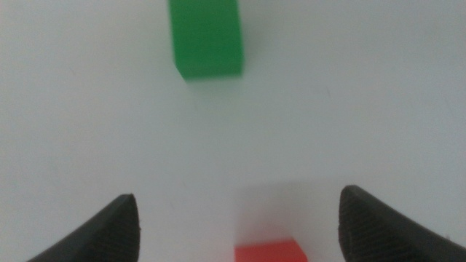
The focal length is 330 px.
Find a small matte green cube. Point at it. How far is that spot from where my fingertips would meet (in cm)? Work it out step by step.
Where the fingertips would meet: at (246, 211), depth: about 11.9 cm
Small matte green cube: at (206, 28), depth: about 22.7 cm
Ahead = object depth - fingertip depth = 22.7 - 11.9 = 10.8 cm
Right of the fingertips: about -2.4 cm
Down from the fingertips: about -10.0 cm
Distance = sqrt(ahead^2 + right^2 + down^2) = sqrt(10.8^2 + (-2.4)^2 + (-10.0)^2) = 14.9 cm
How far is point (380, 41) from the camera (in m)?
0.285
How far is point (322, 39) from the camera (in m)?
0.286
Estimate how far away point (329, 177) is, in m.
0.274
